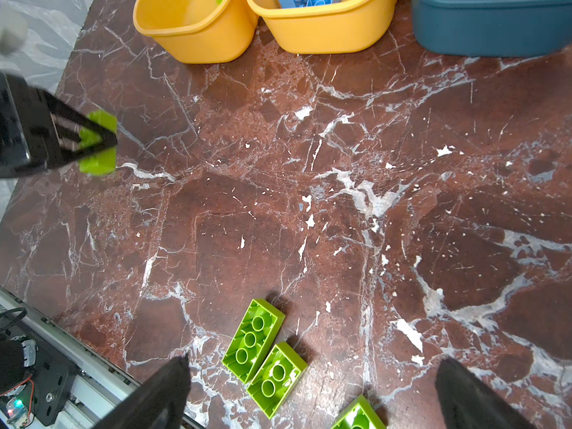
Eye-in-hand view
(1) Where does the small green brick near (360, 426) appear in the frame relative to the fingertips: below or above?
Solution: Below
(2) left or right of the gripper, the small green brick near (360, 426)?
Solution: Right
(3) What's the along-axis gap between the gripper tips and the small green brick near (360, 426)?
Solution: 4.6 centimetres
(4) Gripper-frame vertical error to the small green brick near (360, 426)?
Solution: Down: 12.9 centimetres
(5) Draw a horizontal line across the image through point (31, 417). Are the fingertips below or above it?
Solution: Above
